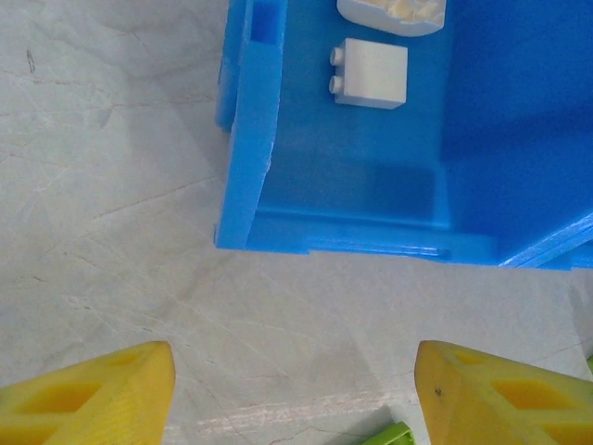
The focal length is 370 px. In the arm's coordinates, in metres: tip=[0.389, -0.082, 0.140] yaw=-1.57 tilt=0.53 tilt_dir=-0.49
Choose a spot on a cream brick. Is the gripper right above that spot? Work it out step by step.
Cream brick: at (371, 75)
Where the gripper would land: (236, 288)
Offset right in the picture ≈ 0.072 m
Offset up in the picture ≈ 0.119 m
Picture right, in the arm's axes = (cos(yaw), sin(yaw)) = (cos(-1.57), sin(-1.57)) = (0.001, -1.000)
Picture up, in the arm's axes = (-sin(yaw), cos(yaw)) = (1.000, 0.001)
Move = offset right * picture right + offset up * picture up = 0.072 * (0.001, -1.000) + 0.119 * (1.000, 0.001) = (0.119, -0.072) m
Goal = tip + move = (0.389, -0.082) + (0.119, -0.072) = (0.508, -0.154) m
Length of the move = sqrt(0.119^2 + (-0.072)^2) = 0.139 m
Lined up (within 0.02 m)? 0.139 >= 0.02, so no
